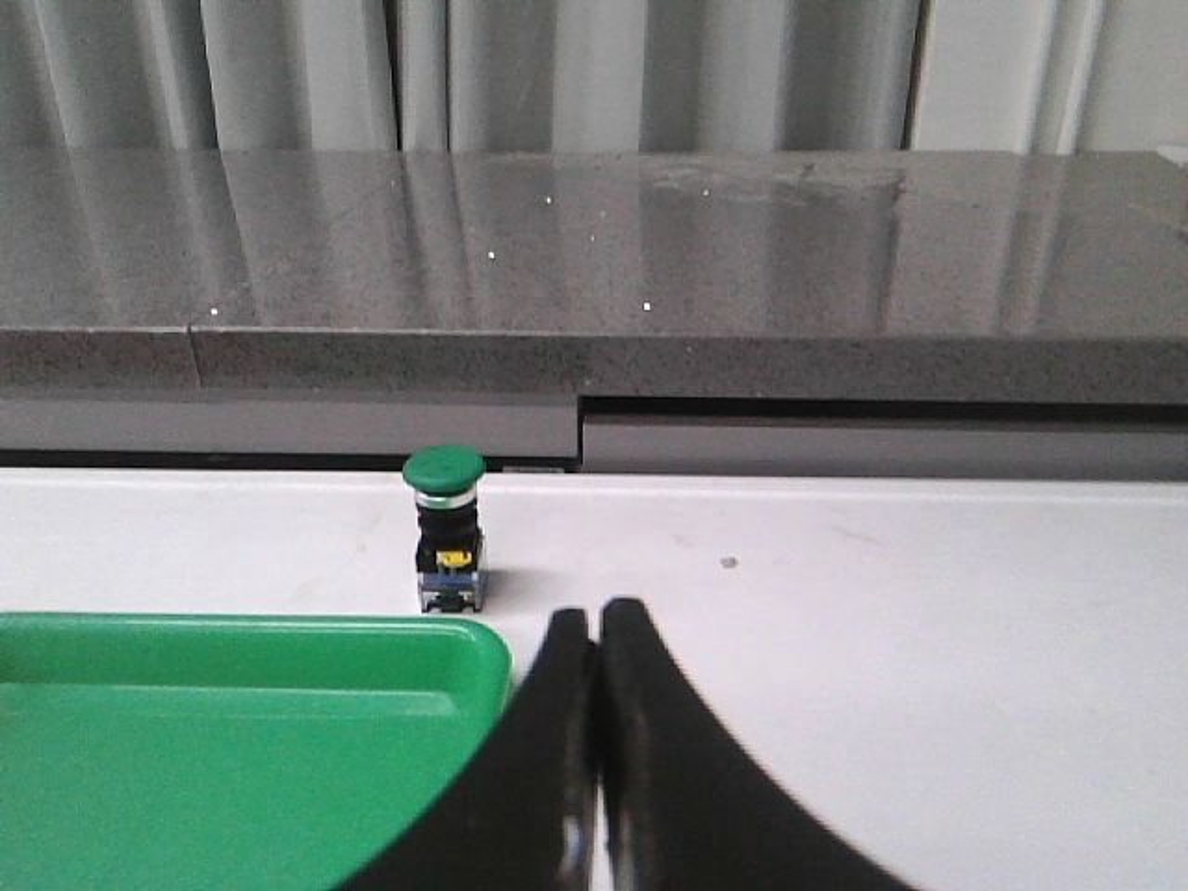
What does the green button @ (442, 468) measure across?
3.7 centimeters
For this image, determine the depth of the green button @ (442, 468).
42.4 centimeters
